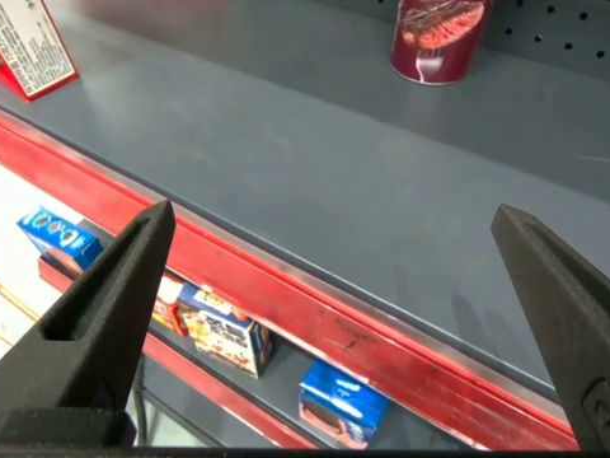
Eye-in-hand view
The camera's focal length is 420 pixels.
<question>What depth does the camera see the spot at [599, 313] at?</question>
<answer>84 mm</answer>
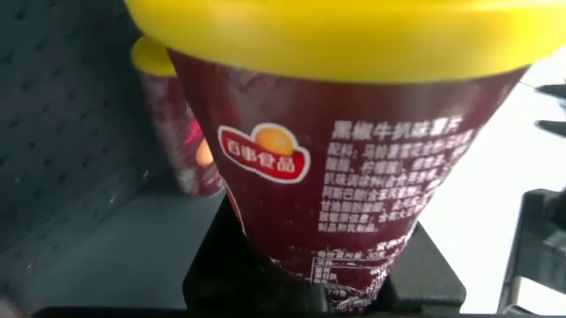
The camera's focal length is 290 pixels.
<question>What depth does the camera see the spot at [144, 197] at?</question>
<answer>368 mm</answer>
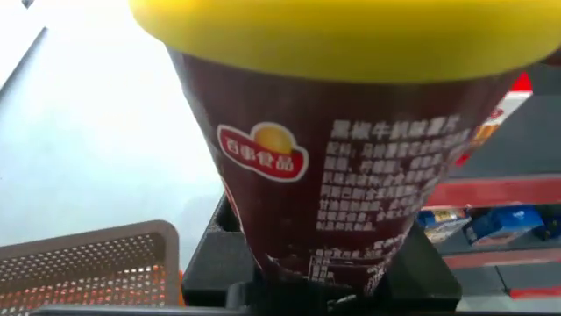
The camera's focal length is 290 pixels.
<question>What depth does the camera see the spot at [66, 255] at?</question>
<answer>393 mm</answer>
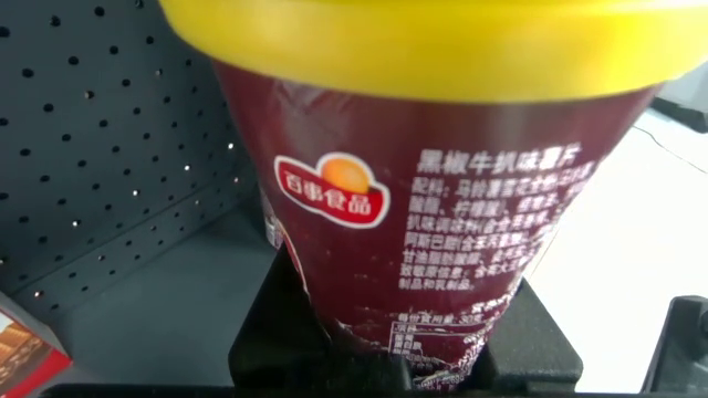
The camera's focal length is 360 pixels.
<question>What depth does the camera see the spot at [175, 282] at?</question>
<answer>351 mm</answer>
